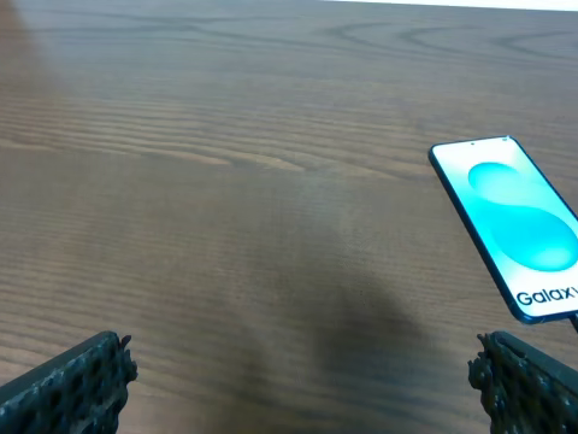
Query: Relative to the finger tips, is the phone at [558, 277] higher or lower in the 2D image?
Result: In the 2D image, the phone at [558, 277] appears higher than the finger tips.
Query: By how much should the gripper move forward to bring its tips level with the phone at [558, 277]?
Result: I'd say 0.13 meters.
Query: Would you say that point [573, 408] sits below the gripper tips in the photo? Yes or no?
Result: Yes.
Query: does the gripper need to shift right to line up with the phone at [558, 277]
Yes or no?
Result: yes
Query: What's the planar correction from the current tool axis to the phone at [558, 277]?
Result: Shift 0.16 meters to the right and 0.07 meters down.
